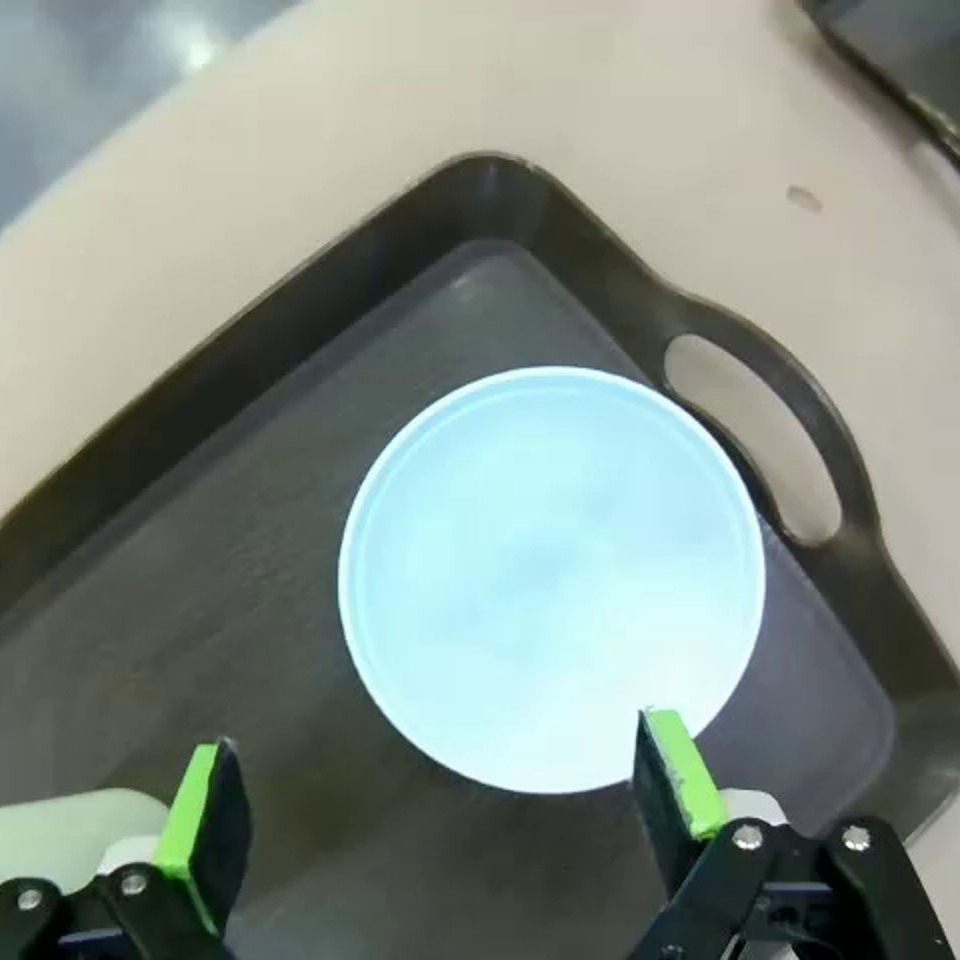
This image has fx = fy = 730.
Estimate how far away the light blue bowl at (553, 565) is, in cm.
19.4
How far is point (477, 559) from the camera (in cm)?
19.1
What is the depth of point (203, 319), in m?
0.286
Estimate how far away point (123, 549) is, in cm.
26.9
